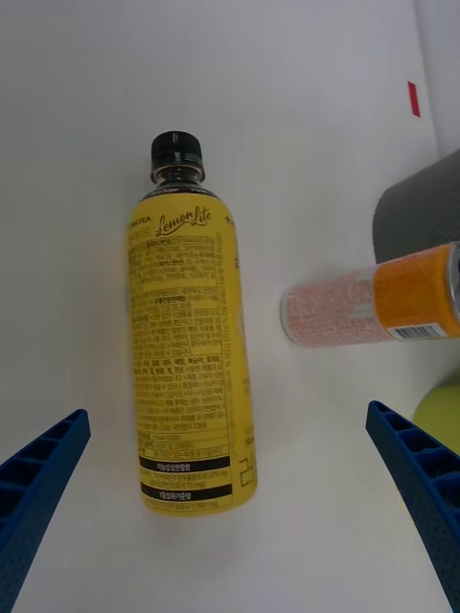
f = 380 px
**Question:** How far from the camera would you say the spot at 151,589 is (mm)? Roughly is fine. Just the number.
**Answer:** 218

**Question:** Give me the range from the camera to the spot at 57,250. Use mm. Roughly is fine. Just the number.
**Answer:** 216

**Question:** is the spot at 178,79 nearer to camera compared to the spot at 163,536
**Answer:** Nope.

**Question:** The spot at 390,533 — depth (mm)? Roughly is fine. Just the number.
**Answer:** 336

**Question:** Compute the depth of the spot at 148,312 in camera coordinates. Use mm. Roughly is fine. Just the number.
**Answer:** 192

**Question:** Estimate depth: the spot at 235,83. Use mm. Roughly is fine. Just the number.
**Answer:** 310

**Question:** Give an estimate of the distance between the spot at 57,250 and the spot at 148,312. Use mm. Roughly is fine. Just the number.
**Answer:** 72

